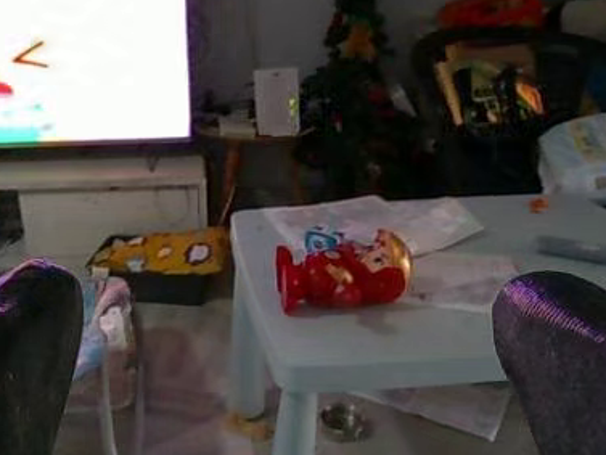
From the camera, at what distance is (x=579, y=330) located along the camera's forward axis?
0.281 feet

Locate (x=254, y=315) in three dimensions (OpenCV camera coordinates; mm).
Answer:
(-70, 125, 922)

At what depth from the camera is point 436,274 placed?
985 millimetres

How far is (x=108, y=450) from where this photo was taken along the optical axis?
98.6cm

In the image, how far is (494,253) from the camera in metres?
1.076

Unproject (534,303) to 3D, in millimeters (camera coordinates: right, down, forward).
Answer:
(32, 11, 96)

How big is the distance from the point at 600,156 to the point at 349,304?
0.855 meters

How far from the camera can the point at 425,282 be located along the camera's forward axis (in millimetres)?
966

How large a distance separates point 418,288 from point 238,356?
47.5 cm

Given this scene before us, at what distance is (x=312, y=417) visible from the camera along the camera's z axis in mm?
842

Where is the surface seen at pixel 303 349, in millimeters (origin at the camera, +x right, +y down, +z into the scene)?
(-1, 153, 821)

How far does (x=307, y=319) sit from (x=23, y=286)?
80.2 centimetres

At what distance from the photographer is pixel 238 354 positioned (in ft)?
4.211

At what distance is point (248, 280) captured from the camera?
97.6 cm

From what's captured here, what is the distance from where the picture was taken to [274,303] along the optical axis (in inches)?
36.17

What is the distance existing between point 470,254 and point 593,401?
99.7 cm
